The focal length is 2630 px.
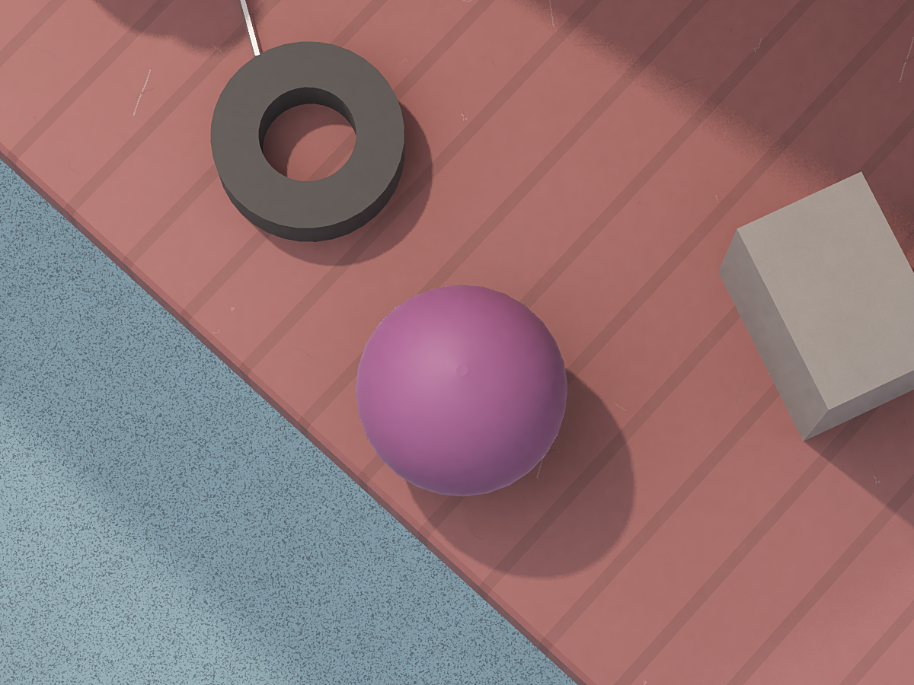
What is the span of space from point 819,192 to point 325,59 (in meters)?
0.170

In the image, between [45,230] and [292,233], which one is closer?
[292,233]

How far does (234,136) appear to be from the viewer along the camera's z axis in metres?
0.860

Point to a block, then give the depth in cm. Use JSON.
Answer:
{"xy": [826, 304], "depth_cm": 80.8}

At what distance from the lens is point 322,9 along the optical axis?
0.889m

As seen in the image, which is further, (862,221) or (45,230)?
(45,230)

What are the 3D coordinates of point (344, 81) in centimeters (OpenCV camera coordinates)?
(-3.7, -8.6, 86.4)

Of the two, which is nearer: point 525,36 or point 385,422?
point 385,422

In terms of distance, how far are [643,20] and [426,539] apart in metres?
0.190

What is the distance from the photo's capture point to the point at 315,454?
173.9 cm

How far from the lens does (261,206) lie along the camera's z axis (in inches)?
33.67

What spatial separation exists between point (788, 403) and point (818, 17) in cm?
13.5

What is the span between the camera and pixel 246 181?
0.857 m

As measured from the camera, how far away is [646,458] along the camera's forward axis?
2.816 feet

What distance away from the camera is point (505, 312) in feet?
2.659

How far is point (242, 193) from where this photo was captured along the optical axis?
856mm

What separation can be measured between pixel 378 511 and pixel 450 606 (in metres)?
0.079

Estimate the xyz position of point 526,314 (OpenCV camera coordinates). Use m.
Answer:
(0.022, -0.009, 0.817)
